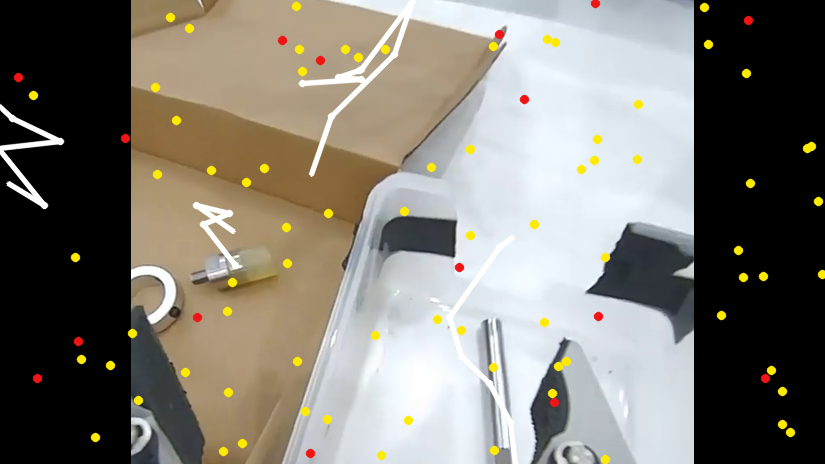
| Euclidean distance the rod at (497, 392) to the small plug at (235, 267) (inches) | 7.7 |
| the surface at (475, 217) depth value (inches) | 13.4 |
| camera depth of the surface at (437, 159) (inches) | 14.7 |
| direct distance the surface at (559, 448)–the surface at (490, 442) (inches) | 7.0 |
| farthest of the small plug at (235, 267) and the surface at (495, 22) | surface at (495, 22) |
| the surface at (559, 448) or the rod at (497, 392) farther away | rod at (497, 392) |
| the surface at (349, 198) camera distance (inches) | 12.3 |
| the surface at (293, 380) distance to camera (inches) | 9.6 |
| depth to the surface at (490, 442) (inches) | 9.3 |
